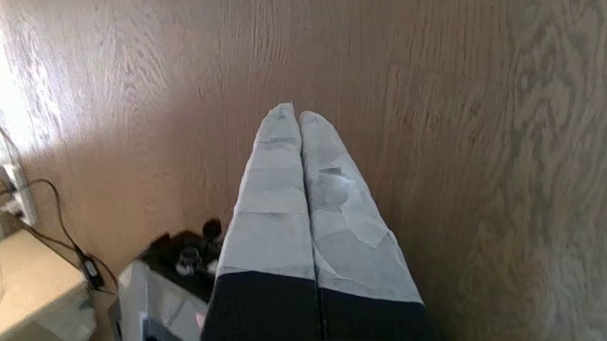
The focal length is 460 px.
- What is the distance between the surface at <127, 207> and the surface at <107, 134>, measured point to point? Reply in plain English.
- Measured in 3D, the distance from the surface at <127, 207> to the surface at <107, 134> is 7.4 in.
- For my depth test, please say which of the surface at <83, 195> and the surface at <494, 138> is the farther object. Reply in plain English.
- Of the surface at <83, 195> and the surface at <494, 138>, the more remote from the camera is the surface at <83, 195>.
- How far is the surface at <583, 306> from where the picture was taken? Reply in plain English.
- In this image, the depth of the surface at <583, 306> is roughly 21.2 in.
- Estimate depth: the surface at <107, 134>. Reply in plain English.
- The z-distance from the camera to the surface at <107, 134> is 38.2 in.
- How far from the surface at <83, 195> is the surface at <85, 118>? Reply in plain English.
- The distance of the surface at <85, 118> from the surface at <83, 195> is about 11.0 in.
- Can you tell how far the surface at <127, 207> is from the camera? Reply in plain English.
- From the lens, the surface at <127, 207> is about 41.5 in away.
